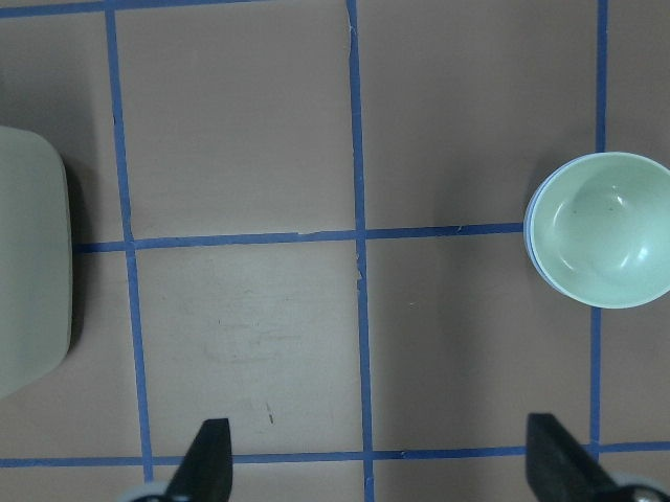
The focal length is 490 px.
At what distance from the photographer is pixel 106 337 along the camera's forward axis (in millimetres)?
530

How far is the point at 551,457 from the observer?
12.3 centimetres

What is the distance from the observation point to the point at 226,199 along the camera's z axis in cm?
50.1

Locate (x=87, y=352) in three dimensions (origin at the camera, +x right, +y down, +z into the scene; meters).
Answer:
(-0.280, 0.113, 0.534)

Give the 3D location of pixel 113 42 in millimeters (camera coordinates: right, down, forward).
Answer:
(-225, -203, 477)

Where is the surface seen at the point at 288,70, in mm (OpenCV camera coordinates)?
(-54, -175, 478)

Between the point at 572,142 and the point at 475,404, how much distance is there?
0.952 ft

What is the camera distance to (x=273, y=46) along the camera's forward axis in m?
0.474

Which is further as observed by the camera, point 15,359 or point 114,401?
point 114,401

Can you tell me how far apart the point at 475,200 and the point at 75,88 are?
41.6 centimetres

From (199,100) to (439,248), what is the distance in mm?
283

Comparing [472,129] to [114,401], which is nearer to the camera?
[472,129]

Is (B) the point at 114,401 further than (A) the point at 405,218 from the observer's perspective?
Yes

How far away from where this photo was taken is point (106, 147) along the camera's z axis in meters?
0.496

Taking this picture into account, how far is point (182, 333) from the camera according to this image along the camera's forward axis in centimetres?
52.7

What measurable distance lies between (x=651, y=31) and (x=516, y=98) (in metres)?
0.138

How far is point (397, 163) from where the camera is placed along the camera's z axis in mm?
491

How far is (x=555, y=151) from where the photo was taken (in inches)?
19.16

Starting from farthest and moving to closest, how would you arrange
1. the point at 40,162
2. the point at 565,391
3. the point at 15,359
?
the point at 565,391 → the point at 40,162 → the point at 15,359

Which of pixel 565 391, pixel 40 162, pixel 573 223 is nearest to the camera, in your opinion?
pixel 40 162

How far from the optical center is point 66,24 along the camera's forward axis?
1.561 ft

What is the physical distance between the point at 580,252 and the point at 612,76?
17.3 cm

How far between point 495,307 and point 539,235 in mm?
87
